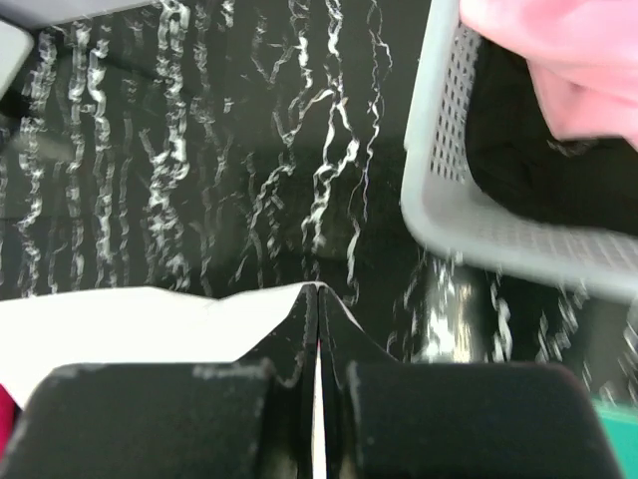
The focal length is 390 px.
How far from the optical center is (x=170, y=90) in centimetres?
46.9

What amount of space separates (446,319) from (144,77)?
455mm

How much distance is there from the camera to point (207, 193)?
45.4 centimetres

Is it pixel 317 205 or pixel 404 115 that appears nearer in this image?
pixel 404 115

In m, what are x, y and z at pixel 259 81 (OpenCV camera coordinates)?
(-0.068, -0.175, 0.419)

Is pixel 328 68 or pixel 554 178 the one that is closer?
pixel 554 178

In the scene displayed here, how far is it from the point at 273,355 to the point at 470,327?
30.4cm

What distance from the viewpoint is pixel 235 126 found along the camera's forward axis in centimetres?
43.5

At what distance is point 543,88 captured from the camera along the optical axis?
0.26 meters

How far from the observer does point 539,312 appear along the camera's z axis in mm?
324

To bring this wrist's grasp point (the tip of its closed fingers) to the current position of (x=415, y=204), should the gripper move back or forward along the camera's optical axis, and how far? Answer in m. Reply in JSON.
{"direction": "forward", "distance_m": 0.107}

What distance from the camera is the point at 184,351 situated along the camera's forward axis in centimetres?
43.0

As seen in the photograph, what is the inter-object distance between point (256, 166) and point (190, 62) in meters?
0.16

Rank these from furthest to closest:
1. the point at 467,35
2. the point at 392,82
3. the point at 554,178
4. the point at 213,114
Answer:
the point at 213,114 → the point at 392,82 → the point at 554,178 → the point at 467,35

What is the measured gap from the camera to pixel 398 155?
1.196 ft

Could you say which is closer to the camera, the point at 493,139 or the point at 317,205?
the point at 493,139

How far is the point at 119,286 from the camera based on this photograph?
0.52m

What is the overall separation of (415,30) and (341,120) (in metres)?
0.10

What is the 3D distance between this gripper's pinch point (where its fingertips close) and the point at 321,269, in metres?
0.25

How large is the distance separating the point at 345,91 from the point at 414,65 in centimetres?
6.8

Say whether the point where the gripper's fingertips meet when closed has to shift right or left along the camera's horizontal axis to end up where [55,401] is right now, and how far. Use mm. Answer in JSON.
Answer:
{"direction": "left", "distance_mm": 20}

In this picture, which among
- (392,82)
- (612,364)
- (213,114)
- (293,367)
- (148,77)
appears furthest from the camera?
(148,77)

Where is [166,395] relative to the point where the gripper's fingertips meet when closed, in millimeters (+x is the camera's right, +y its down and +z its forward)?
(-11, -7, -117)

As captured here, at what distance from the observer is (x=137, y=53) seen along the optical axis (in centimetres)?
48.8

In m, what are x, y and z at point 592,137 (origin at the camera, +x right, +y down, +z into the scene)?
(0.180, -0.071, 0.258)

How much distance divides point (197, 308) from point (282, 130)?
22.6 cm

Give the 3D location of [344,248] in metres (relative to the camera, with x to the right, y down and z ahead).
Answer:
(0.021, 0.005, 0.390)
